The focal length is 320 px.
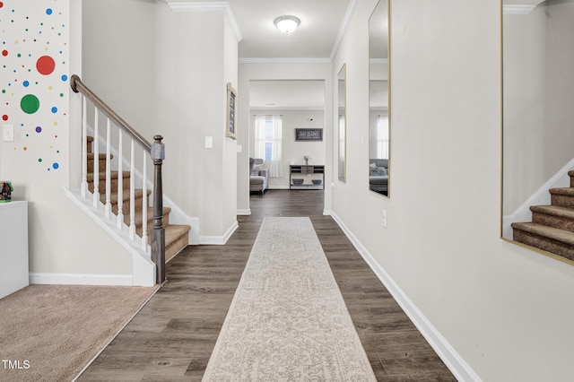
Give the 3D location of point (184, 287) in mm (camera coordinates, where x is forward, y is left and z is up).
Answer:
(2268, 722, -678)

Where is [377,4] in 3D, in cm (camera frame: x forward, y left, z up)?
(256, -72, 149)

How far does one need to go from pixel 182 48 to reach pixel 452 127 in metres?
3.05

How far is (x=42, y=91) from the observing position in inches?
87.4

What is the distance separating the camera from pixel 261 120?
10.7m

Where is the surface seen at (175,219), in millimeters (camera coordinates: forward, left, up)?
(3508, 1215, -307)

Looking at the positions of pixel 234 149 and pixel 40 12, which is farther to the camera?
pixel 234 149

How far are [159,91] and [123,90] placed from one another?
0.39 m

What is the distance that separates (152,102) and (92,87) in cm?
66

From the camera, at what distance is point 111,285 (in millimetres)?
2252

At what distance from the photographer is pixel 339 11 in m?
3.65

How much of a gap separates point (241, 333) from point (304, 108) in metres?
9.62

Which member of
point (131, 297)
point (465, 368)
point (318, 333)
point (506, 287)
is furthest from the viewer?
point (131, 297)

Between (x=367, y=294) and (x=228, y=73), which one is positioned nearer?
(x=367, y=294)

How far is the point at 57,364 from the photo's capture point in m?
1.38

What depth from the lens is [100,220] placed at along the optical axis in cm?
225

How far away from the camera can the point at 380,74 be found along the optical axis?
95.9 inches

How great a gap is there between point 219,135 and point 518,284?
119 inches

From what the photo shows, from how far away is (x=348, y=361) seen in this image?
1.41 m

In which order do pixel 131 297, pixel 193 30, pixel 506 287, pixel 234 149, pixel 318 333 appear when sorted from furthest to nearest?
pixel 234 149 > pixel 193 30 > pixel 131 297 > pixel 318 333 > pixel 506 287

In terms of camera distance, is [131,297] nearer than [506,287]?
No

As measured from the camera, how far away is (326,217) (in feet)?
17.2

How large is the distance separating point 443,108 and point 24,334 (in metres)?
2.30
